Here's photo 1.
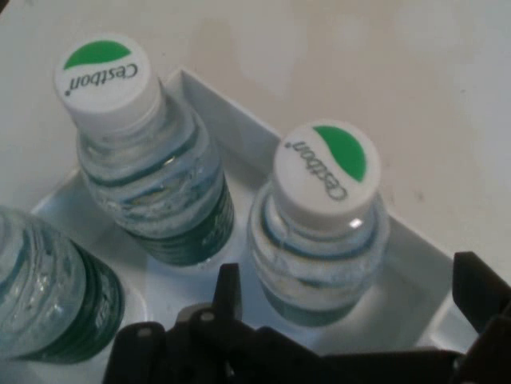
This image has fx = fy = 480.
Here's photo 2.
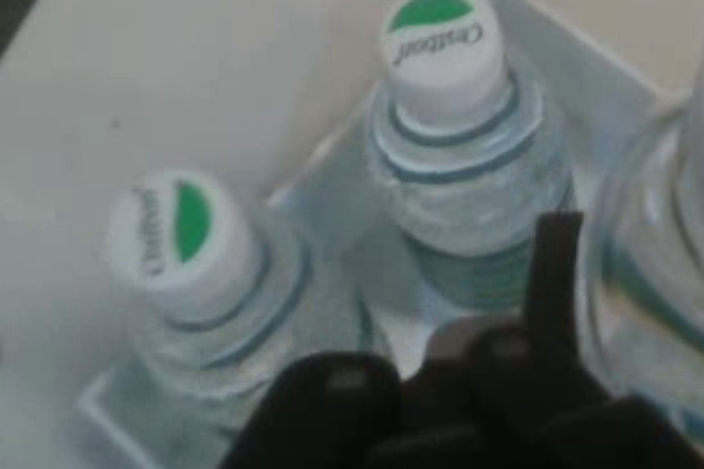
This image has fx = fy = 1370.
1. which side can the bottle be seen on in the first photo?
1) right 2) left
2) left
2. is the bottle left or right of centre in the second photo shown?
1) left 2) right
2) right
